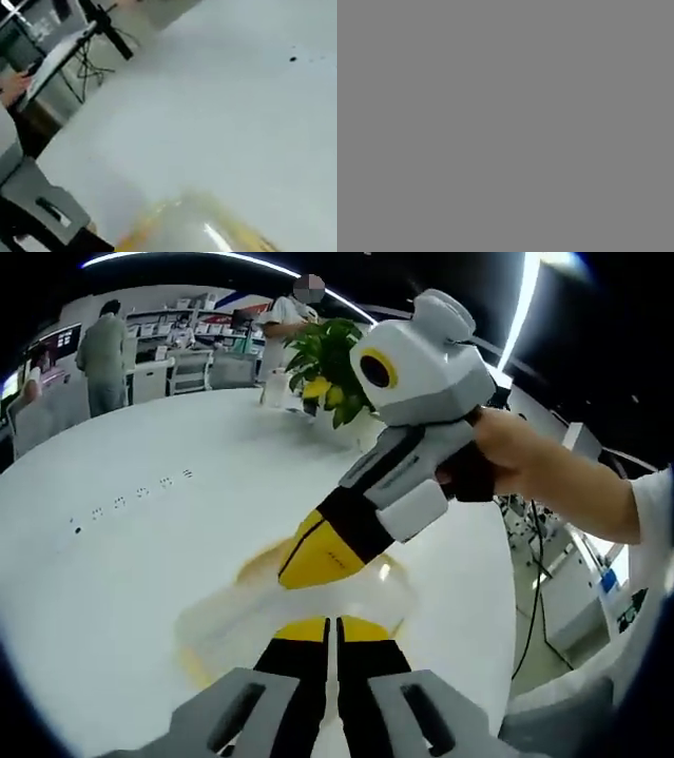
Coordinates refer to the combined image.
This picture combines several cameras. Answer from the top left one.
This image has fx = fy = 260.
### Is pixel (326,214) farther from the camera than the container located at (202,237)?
No.

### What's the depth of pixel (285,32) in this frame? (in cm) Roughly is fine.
I'd say 39 cm.

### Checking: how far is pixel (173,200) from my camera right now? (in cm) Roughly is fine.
28 cm.

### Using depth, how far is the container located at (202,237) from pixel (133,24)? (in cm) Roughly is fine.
~449 cm

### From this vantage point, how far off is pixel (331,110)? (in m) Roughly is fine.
It's roughly 0.23 m from the lens.

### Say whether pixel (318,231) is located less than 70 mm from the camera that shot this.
No.

